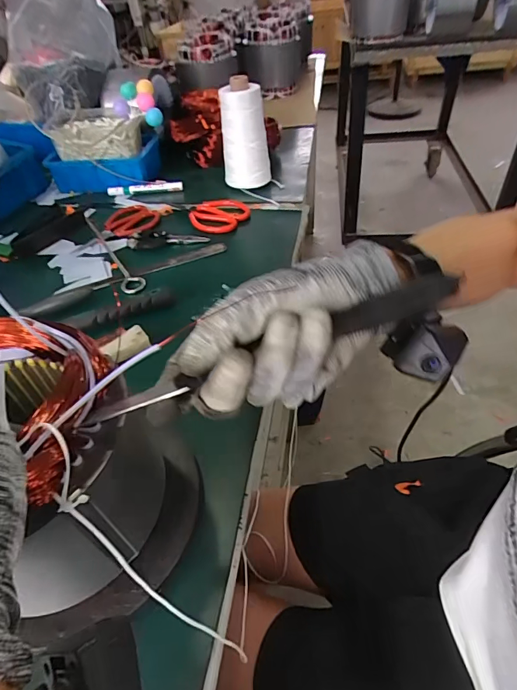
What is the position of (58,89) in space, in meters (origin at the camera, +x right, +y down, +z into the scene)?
(-0.360, -0.461, 0.737)

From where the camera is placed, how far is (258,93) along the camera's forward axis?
648mm

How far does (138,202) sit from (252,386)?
0.65 metres

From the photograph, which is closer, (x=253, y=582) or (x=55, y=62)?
(x=253, y=582)

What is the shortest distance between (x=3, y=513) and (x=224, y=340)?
11.7 centimetres

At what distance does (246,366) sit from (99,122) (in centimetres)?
78.2

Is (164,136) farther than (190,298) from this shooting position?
Yes

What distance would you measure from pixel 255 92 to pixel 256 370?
0.60 m

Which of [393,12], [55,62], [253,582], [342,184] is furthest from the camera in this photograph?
[342,184]

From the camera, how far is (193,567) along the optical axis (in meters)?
0.31

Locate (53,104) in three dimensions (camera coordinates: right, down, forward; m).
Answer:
(-0.382, -0.448, 0.763)

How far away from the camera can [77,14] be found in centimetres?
74.3

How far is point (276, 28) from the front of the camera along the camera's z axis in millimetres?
1154

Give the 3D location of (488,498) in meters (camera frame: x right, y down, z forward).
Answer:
(0.252, 0.168, 0.447)

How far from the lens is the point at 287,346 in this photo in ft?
0.67

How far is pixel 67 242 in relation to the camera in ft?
2.19

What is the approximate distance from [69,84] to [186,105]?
0.735ft

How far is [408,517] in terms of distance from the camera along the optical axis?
1.598 feet

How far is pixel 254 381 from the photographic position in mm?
210

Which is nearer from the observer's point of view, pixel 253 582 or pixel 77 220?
pixel 253 582

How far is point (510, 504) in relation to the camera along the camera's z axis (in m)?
0.25

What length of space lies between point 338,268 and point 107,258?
495 millimetres

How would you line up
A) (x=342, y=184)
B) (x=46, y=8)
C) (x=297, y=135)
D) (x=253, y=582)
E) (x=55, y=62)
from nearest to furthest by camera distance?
(x=253, y=582)
(x=46, y=8)
(x=55, y=62)
(x=297, y=135)
(x=342, y=184)
